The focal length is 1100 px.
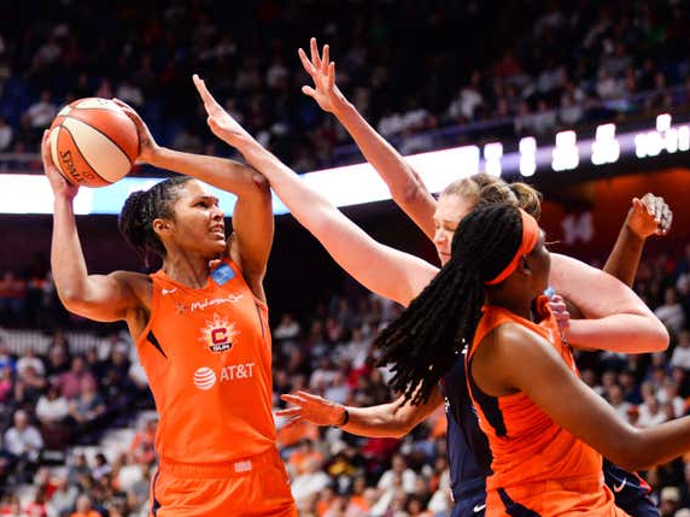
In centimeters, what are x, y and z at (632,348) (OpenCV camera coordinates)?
(87, 27, 333)

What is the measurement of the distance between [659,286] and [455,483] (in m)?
9.48

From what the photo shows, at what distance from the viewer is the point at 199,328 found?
12.3ft

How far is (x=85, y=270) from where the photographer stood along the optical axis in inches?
145

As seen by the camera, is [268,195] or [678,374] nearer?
[268,195]

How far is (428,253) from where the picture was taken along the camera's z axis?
17399 mm

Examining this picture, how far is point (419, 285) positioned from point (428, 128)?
11.5 meters

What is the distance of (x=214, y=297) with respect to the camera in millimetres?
3835

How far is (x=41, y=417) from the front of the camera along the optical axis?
1501cm

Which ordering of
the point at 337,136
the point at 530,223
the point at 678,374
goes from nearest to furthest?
the point at 530,223, the point at 678,374, the point at 337,136

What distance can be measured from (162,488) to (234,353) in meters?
0.51

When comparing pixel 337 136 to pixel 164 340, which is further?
pixel 337 136

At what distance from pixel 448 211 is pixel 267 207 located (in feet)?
3.10

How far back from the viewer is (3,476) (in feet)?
46.6

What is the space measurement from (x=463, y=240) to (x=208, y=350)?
1335mm

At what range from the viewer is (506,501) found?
2728 millimetres

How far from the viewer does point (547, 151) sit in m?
12.6

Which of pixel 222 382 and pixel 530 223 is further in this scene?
pixel 222 382

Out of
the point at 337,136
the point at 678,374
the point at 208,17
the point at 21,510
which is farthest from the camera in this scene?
the point at 208,17

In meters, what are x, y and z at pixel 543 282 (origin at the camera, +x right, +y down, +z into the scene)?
(0.50, 0.06, 2.76)

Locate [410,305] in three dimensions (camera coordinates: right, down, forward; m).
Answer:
(0.16, 0.12, 2.76)

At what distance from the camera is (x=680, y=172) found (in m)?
14.5

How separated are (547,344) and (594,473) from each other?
1.22ft
